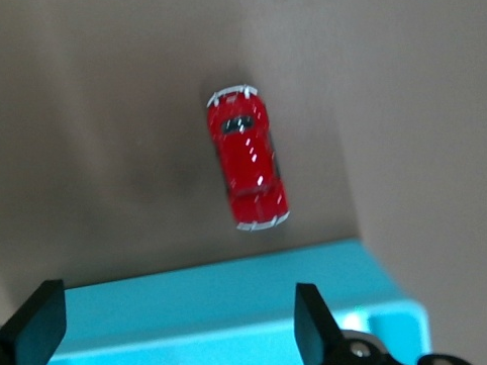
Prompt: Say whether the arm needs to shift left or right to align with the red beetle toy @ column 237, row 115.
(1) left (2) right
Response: 2

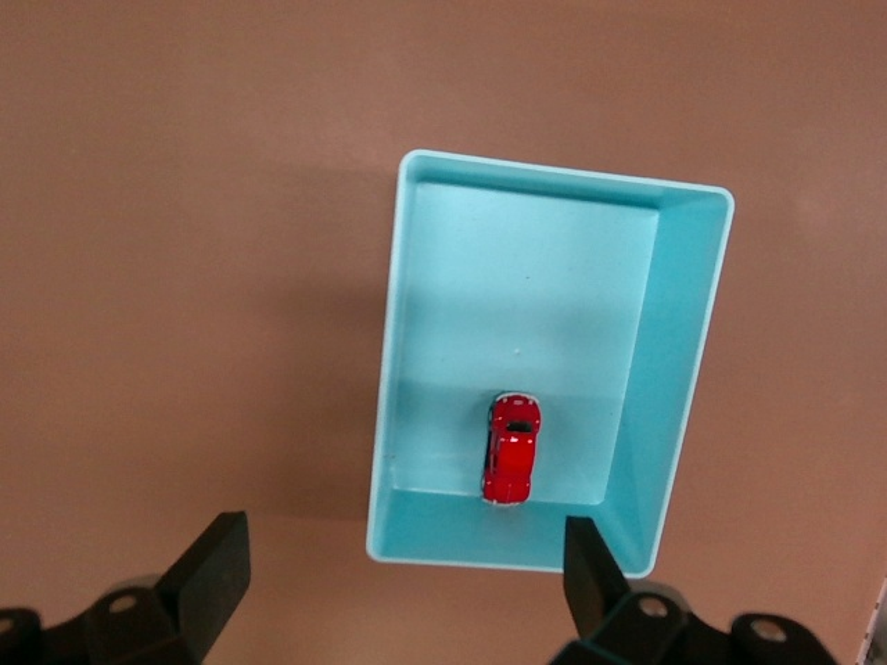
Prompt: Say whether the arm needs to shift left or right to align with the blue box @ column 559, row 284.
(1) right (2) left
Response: 1

